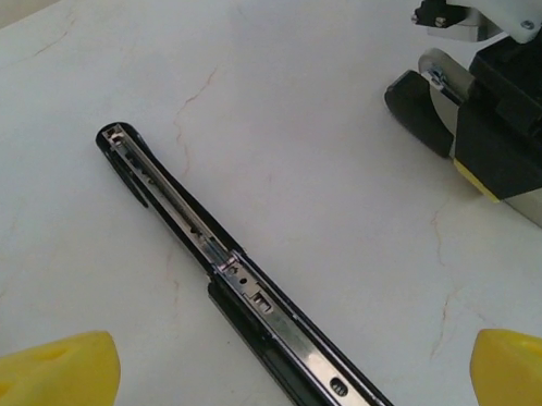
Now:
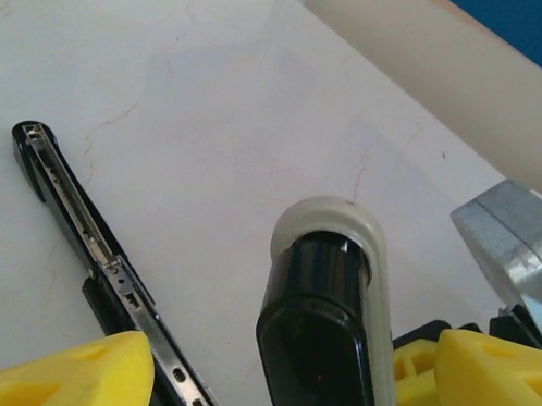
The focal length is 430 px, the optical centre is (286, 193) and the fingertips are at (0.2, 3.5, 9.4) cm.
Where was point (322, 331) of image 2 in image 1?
out of view
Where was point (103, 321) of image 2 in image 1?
[239, 330]
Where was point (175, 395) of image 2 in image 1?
out of view
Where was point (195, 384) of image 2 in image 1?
[363, 397]
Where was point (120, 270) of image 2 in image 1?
[239, 267]
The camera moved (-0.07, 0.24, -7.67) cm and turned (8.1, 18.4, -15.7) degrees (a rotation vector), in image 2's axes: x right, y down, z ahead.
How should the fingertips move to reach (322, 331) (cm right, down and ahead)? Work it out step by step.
Same point in image 1: out of view, so can't triangulate
Depth by eye ≈ 9.9 cm
Right of the camera = (x − centre x) × depth ÷ focal length = (322 − 286) × 9.9 ÷ 430 = 0.8 cm
Down from the camera = (y − centre y) × depth ÷ focal length = (331 − 193) × 9.9 ÷ 430 = 3.2 cm
Offset = (right, down, depth) − fingertips = (0.8, 3.2, 9.9) − (0.2, 3.5, 9.4) = (0.6, -0.3, 0.5) cm
Between the fingers? maybe
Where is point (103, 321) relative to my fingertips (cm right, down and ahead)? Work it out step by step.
Same point in image 1: (239, 330)
Lens distortion: small
Without the rotation = (239, 330) rotated by (-8.1, -18.4, 15.7) degrees = (30, 378)
Shift in x = 30 − 103 = -73 px
Pixels from centre = 30 − 286 = -256 px
Depth = (focal length × move right − pixels from centre × move ahead) ÷ shift = (430 × (-0.07) − (-256) × (-7.67)) ÷ (-73) = (-30.1 − 1963.52) ÷ (-73) = -1993.62 ÷ (-73) = 27.3 cm
Right of the camera = (x − centre x) × depth ÷ focal length = (103 − 286) × 27.3 ÷ 430 = -11.6 cm
Down from the camera = (y − centre y) × depth ÷ focal length = (321 − 193) × 27.3 ÷ 430 = 8.1 cm
Offset = (right, down, depth) − fingertips = (-11.6, 8.1, 27.3) − (0.2, 3.5, 9.4) = (-11.8, 4.6, 17.9) cm
Between the fingers? no
